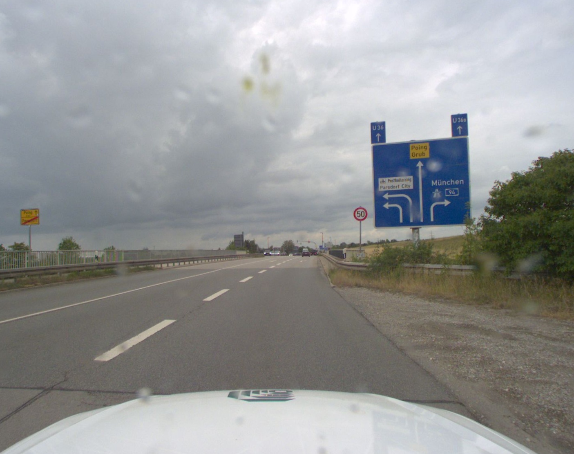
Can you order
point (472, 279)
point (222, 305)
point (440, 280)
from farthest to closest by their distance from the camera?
point (440, 280)
point (472, 279)
point (222, 305)

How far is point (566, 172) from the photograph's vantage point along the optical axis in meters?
8.17

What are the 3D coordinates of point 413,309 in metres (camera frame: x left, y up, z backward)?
(-2.68, -1.77, -8.73)

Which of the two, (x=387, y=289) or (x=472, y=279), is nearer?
(x=472, y=279)

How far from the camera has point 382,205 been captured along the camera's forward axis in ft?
55.4

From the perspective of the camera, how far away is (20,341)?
5875 millimetres

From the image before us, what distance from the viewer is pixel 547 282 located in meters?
8.94

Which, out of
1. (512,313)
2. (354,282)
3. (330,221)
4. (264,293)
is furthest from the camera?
(330,221)

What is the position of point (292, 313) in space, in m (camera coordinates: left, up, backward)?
(-0.08, -1.87, -8.61)

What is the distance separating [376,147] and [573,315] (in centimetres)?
1094

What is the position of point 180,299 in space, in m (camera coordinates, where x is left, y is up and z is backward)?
(3.14, -2.07, -11.20)

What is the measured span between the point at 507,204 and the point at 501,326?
13.1ft

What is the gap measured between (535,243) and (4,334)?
1041 centimetres

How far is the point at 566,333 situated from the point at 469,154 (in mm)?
11369

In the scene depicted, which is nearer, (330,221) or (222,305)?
(222,305)

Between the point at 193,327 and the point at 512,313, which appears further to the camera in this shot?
the point at 512,313

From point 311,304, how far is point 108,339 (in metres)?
5.30

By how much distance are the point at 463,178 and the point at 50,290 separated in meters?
16.2

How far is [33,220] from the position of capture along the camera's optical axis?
15.0 metres

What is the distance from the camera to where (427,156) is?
16.6 m

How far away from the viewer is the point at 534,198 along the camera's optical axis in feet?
29.1

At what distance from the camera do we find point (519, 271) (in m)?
10.5

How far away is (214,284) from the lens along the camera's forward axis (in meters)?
15.4
